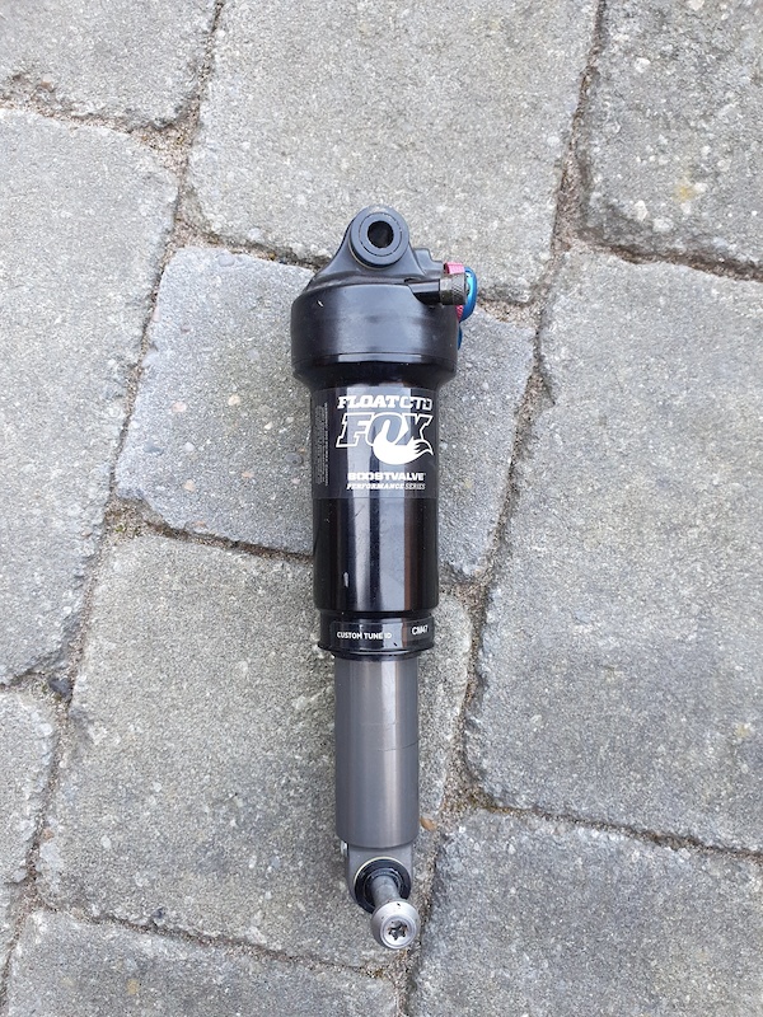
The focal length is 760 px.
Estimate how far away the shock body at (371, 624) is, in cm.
23.8
